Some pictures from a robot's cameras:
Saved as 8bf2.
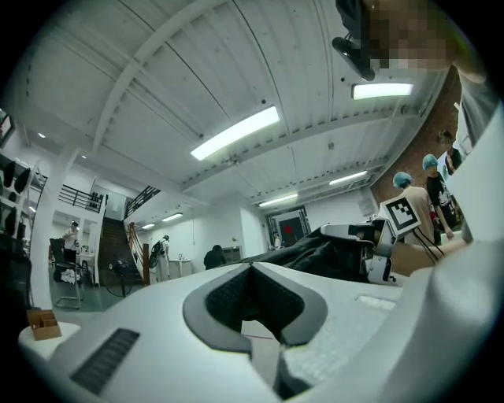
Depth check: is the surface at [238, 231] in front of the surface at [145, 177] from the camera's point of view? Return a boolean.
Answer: false
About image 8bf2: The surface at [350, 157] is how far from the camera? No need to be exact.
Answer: 2.7 m
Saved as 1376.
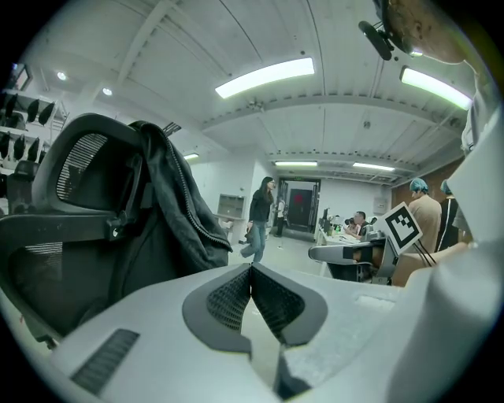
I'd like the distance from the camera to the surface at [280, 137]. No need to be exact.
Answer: 3.0 m
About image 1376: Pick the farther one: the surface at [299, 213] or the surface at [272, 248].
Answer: the surface at [299, 213]
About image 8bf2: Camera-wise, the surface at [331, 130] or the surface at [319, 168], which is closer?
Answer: the surface at [331, 130]
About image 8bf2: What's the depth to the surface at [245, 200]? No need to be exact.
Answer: 4.2 m
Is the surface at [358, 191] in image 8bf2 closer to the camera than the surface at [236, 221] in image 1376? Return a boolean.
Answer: false
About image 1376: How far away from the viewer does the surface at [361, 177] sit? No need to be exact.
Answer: 4.1 m
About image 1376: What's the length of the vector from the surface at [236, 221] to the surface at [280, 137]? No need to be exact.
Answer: 2.7 m
